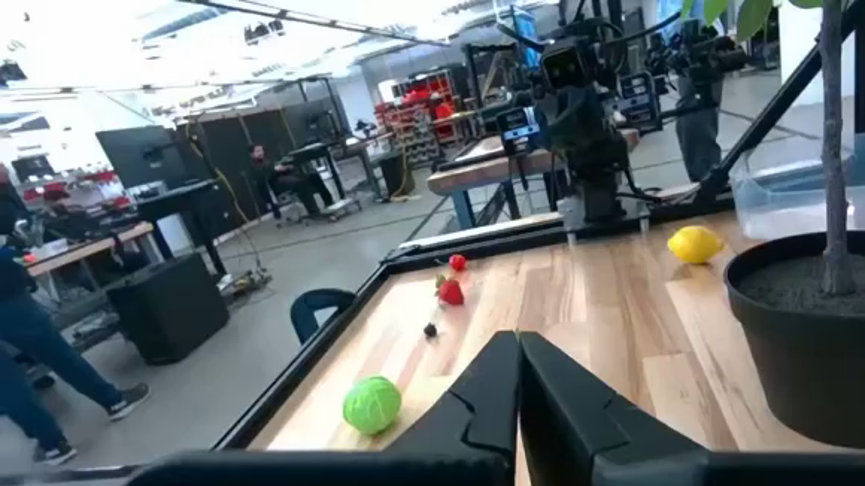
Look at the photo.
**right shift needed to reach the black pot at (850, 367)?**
Yes.

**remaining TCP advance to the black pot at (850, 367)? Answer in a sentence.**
The remaining forward travel before the fingers are even with the black pot at (850, 367) is 12.1 cm.

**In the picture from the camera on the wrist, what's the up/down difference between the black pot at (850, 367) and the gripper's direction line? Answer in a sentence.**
In the gripper frame, the vertical correction needed to align with the black pot at (850, 367) is 7.5 cm down.

